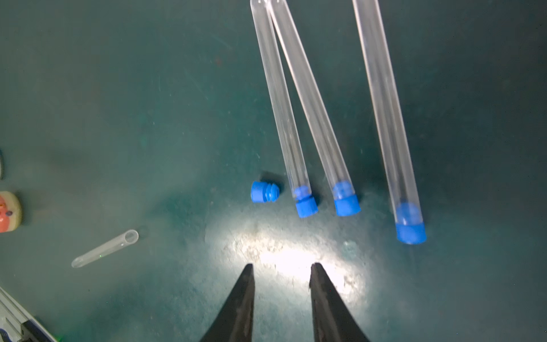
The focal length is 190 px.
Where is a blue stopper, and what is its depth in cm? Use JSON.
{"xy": [265, 193], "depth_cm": 15.5}
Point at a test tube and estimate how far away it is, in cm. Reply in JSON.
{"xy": [401, 182], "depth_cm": 12.8}
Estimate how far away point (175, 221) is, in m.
0.212
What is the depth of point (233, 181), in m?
0.179
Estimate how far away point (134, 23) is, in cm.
21.4
